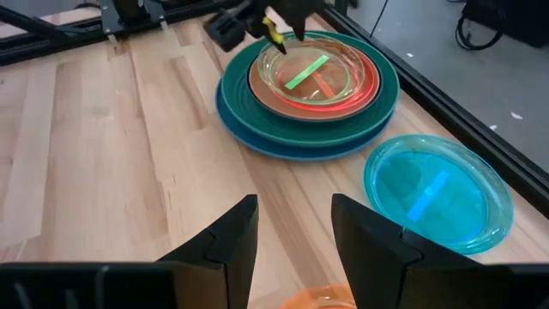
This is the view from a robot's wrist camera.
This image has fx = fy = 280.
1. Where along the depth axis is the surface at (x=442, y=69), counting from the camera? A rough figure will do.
172 cm
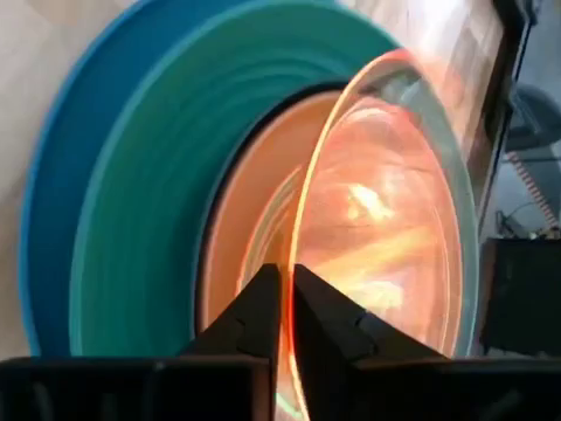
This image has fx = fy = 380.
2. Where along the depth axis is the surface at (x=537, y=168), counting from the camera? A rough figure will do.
283 cm
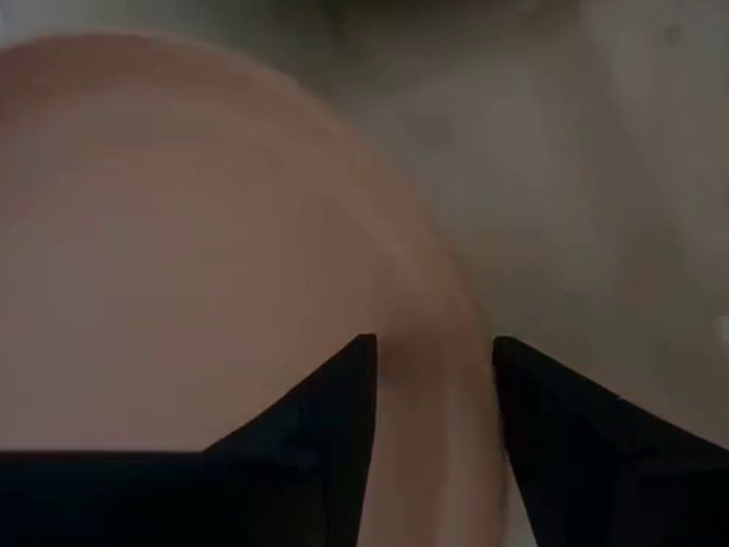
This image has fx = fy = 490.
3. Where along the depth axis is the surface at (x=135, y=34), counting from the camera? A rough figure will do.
12 cm
